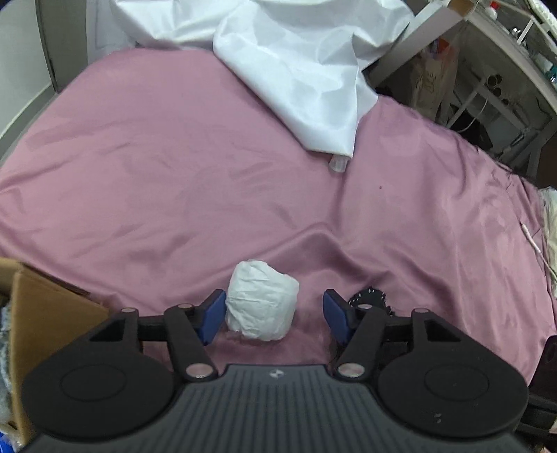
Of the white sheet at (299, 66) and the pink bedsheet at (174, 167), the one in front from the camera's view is the pink bedsheet.
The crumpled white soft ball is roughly 4.4 cm across.
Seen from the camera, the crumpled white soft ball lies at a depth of 14.5 cm.
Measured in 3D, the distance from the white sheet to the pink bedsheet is 25.1 cm.
